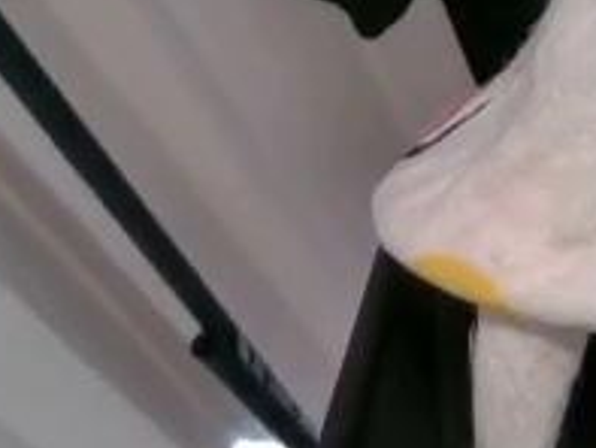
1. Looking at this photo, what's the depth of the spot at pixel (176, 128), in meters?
Roughly 1.091 m.
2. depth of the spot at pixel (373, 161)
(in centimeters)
I'd say 120.4 cm.
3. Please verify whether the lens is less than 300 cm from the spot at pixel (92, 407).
Yep.
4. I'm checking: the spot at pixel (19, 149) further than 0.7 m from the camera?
Yep.
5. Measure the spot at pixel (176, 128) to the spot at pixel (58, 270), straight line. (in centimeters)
I get 21.3 cm.
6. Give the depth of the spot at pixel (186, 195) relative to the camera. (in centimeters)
Depth: 114.5 cm.
